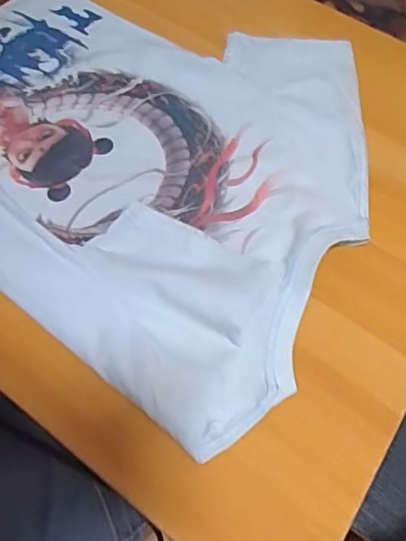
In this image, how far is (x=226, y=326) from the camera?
18.50 inches

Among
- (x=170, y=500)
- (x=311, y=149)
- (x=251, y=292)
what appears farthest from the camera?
(x=311, y=149)

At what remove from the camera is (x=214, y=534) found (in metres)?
0.41

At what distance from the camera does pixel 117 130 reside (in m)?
0.57

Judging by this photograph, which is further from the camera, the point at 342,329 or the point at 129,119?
the point at 129,119

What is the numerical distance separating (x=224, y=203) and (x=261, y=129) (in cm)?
10.9

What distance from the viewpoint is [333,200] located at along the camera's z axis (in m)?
0.54

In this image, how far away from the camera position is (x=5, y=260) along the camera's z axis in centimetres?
48.4

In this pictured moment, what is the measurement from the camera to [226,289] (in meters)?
0.48

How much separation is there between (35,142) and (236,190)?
20.8 centimetres

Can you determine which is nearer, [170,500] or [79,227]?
[170,500]

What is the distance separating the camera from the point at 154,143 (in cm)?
56.8

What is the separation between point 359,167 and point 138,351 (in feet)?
0.96

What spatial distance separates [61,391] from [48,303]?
70 millimetres

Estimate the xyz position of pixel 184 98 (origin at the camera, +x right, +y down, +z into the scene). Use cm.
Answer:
(-2.0, -19.1, 60.2)

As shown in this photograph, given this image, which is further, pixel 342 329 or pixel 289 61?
pixel 289 61

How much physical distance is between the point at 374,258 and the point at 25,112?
1.245 ft

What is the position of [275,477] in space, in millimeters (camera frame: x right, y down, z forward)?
(53, 144, 428)

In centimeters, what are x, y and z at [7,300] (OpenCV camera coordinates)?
(-15.7, 2.1, 46.8)

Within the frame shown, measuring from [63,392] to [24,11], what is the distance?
46.3 centimetres

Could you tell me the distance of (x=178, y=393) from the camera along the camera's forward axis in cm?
44.7

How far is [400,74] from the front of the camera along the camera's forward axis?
0.67 metres

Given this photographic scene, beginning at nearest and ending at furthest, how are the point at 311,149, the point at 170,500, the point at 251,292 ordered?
1. the point at 170,500
2. the point at 251,292
3. the point at 311,149
